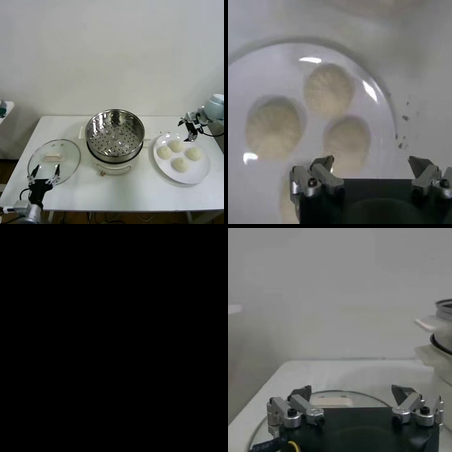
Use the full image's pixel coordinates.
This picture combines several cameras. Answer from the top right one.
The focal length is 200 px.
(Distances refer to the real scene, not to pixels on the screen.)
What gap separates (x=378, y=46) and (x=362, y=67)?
5.6 cm

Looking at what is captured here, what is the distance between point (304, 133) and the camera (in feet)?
1.108

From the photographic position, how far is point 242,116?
319 mm

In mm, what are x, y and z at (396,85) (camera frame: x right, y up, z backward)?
(106, 50, -364)

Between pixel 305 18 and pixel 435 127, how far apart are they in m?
0.311

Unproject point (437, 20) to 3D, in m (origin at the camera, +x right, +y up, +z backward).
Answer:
(0.193, 0.181, -0.373)

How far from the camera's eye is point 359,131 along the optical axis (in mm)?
352

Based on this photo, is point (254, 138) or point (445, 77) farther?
point (445, 77)

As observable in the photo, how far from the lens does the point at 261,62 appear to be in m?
0.311

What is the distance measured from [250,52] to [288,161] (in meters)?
0.175

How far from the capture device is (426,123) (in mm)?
376

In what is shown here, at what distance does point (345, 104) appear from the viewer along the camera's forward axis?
1.132 ft

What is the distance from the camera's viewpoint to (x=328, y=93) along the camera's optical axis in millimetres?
340

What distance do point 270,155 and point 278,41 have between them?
0.176 m

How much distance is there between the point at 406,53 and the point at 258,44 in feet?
0.819

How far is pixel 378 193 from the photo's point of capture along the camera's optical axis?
146 mm

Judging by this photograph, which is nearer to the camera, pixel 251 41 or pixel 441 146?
pixel 251 41

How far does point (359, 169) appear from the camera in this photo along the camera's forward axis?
13.94 inches

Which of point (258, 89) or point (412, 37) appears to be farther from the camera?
point (412, 37)

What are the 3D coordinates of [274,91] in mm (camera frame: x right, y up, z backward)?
(-101, 32, -325)

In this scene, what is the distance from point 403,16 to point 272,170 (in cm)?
35.5
